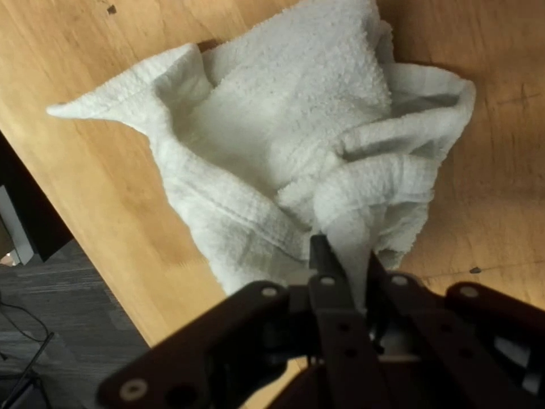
Q: Depth ordering question: the towel near (291, 96) in front of the spot at pixel (62, 339) relative to the camera? True or false?
A: True
Q: Depth ordering question: the spot at pixel (349, 257) in front of the spot at pixel (146, 264) relative to the camera? True or false?
A: True
Q: Depth ordering question: the spot at pixel (72, 26) in front of the spot at pixel (300, 308) relative to the camera? True or false?
A: False
